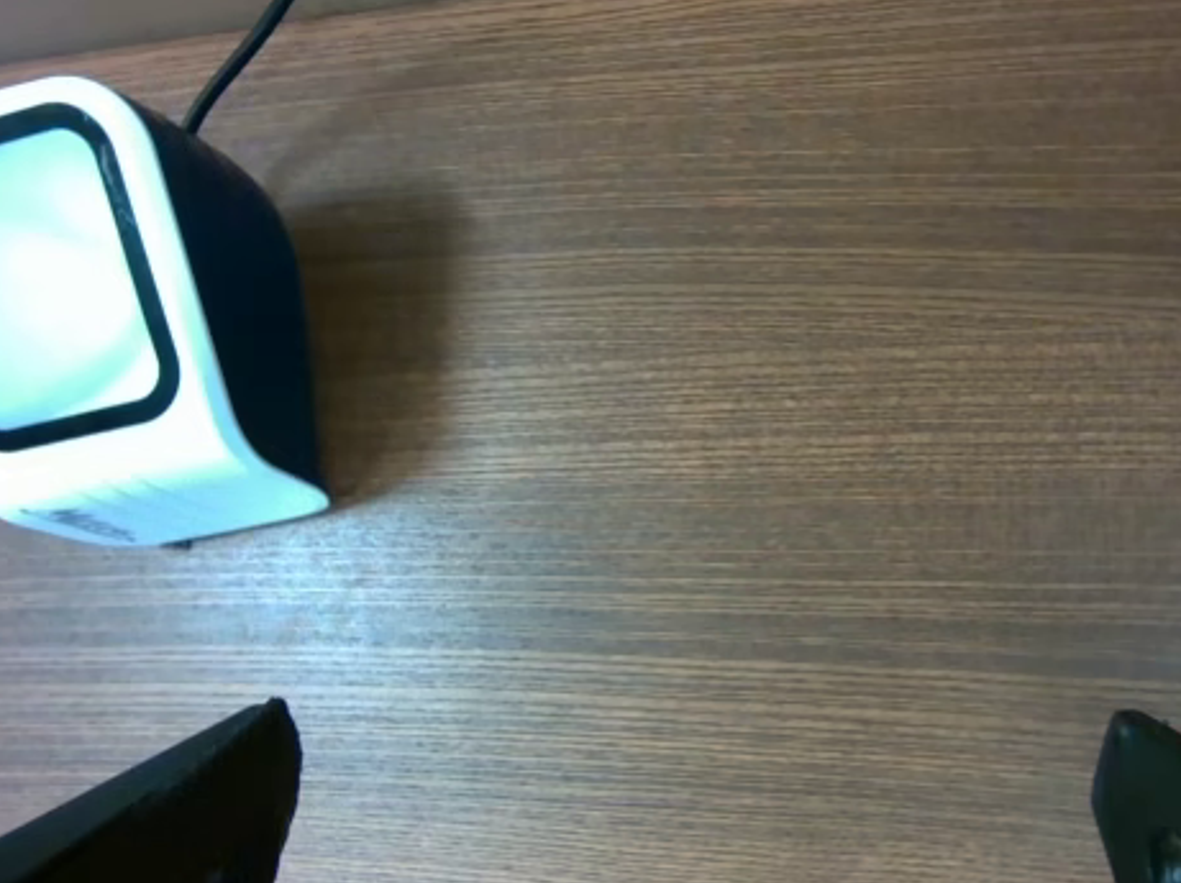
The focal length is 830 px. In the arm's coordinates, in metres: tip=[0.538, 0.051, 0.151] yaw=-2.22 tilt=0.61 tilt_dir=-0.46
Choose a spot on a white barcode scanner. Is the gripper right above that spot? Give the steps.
White barcode scanner: pixel (93, 270)
Going straight down, the gripper lands at: (769, 652)
Gap right in the image ≈ -0.175 m
Gap up in the image ≈ 0.100 m
Image right, in the arm's axes = (cos(yaw), sin(yaw)) = (cos(-2.22), sin(-2.22)) = (-0.605, -0.797)
Image up, in the arm's axes = (-sin(yaw), cos(yaw)) = (0.797, -0.605)
Move = gap right × image right + gap up × image up = -0.175 × (-0.605, -0.797) + 0.100 × (0.797, -0.605) = (0.186, 0.079) m
Goal = tip + move = (0.538, 0.051) + (0.186, 0.079) = (0.724, 0.130) m
Distance to move = √(0.186² + 0.079²) = 0.202 m
Lined up (within 0.02 m)? 0.202 ≥ 0.02, so no
